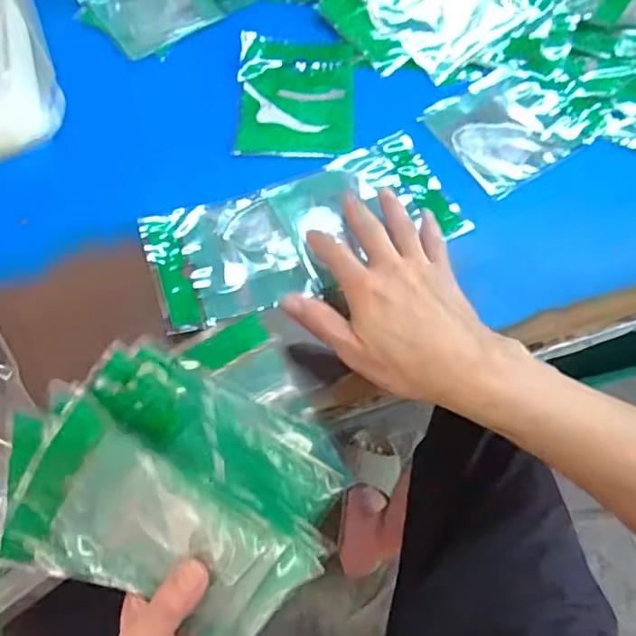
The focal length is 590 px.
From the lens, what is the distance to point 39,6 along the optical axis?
0.568 meters

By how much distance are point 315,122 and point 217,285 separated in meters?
0.181

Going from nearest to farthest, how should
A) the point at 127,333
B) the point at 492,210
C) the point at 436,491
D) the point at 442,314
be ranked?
the point at 442,314 < the point at 127,333 < the point at 492,210 < the point at 436,491

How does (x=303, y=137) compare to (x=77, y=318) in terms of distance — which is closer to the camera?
(x=77, y=318)

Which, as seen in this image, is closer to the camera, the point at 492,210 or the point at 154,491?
the point at 154,491

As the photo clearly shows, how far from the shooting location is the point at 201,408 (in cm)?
35.7

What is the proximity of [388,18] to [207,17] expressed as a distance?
0.176m

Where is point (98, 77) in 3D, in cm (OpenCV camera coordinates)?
(-20.1, -22.1, 53.7)

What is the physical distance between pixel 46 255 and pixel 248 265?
6.10 inches

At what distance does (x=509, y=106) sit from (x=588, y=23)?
11.4 centimetres

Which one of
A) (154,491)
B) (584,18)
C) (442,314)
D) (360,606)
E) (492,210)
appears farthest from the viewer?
(360,606)

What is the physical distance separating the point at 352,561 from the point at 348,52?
0.790m

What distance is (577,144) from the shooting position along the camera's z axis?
508 millimetres

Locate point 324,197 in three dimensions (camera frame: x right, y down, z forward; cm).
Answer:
(0.6, -9.9, 48.1)

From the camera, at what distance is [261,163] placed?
497 millimetres

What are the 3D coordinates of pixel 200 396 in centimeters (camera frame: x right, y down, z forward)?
(-7.3, 4.8, 36.3)

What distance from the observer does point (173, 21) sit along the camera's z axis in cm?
57.1

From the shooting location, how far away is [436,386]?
0.350m

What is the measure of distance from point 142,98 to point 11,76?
11.0 centimetres

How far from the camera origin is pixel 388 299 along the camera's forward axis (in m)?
0.375

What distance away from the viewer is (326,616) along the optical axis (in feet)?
3.292

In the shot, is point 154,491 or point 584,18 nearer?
point 154,491

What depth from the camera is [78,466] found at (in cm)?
33.6
